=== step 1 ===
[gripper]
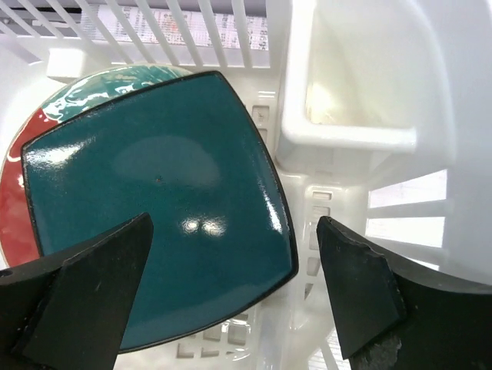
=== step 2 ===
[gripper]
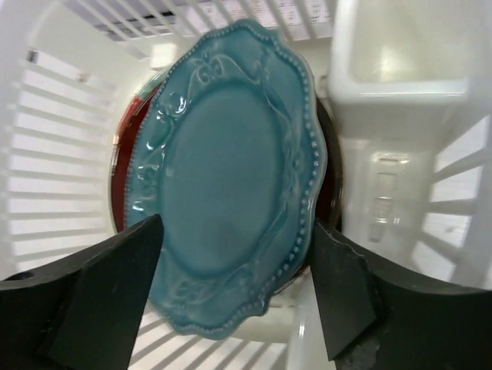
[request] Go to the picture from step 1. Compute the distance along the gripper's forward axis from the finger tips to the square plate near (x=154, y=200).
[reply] 4.6 centimetres.
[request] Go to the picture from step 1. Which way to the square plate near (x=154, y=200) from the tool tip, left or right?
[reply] Left.
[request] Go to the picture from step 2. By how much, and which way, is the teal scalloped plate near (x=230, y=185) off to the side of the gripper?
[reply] Left 0.4 centimetres.
